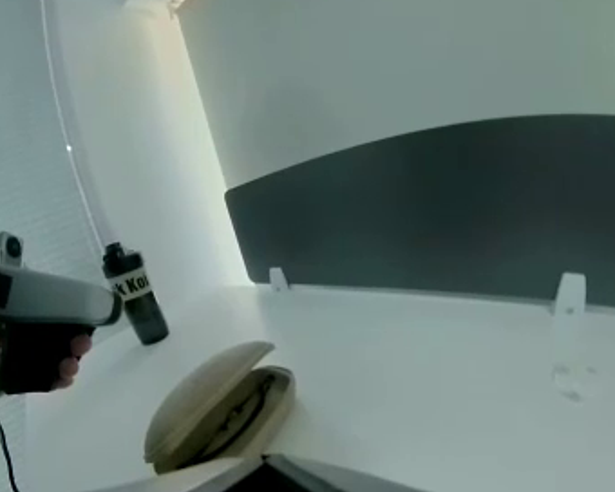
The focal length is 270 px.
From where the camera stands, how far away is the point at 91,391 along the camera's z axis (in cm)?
34.7

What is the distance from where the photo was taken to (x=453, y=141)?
35.7 cm

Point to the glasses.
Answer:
[255, 398]

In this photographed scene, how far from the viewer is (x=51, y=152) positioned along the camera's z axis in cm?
54.5

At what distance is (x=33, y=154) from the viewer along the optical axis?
508 millimetres

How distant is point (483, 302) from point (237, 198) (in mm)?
526

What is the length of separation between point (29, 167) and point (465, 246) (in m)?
0.938

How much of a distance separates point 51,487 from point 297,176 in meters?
0.604

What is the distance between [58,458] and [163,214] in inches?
26.97

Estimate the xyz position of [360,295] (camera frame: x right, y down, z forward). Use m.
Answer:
(0.101, 0.090, 0.506)

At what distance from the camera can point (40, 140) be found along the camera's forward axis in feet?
1.717

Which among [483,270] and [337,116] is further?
[337,116]

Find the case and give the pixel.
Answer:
(198, 395)

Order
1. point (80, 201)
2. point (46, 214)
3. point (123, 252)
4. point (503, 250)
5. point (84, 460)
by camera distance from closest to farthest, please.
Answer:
point (84, 460), point (503, 250), point (123, 252), point (46, 214), point (80, 201)

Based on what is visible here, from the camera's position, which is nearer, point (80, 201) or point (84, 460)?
point (84, 460)

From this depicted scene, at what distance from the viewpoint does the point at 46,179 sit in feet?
1.745

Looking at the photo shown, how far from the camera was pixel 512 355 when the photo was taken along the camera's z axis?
26.7cm

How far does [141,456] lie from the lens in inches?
7.97

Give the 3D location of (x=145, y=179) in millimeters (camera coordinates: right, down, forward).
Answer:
(-457, -212, 730)
